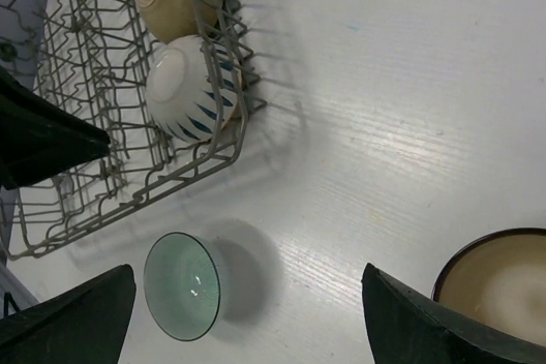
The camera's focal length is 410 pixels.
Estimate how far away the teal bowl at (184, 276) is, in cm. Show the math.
Physical size ≈ 11.1 cm
Edge pixels: (185, 234), (185, 340)
Size in the image = 340 - 234 = 106 px
Depth = focal length · physical size / size in the image = 410 · 11.1 / 106 = 42.9 cm
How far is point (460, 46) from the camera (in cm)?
31.3
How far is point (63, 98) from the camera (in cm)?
64.7
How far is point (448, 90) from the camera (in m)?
0.32
